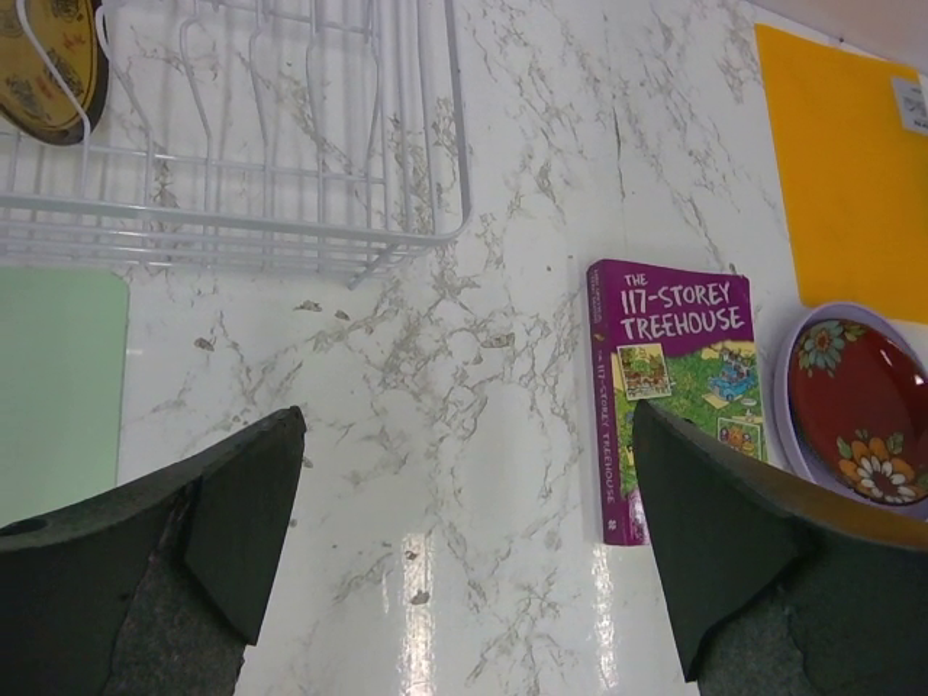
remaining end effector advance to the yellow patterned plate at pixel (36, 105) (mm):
189
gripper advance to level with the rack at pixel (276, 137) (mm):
254
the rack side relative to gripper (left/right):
left
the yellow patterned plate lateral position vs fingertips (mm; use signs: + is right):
-212
